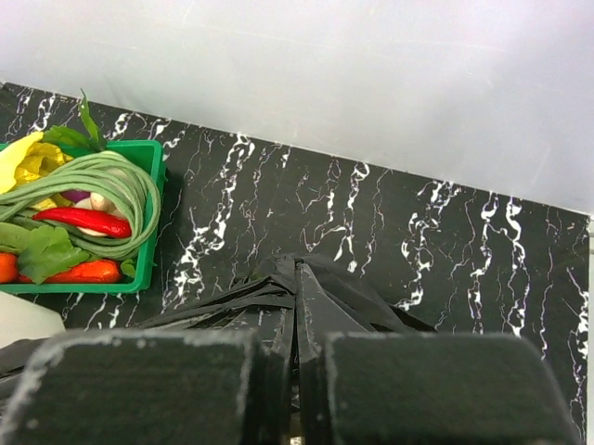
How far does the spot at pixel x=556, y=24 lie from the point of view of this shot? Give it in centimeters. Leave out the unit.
32.5
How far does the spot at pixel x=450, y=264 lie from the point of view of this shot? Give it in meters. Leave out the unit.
0.565
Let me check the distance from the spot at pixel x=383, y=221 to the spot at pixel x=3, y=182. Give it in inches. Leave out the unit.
22.7
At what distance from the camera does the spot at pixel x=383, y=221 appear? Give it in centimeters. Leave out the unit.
59.3
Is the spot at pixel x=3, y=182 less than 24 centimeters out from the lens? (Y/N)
N
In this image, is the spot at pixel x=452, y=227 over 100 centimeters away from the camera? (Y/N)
N
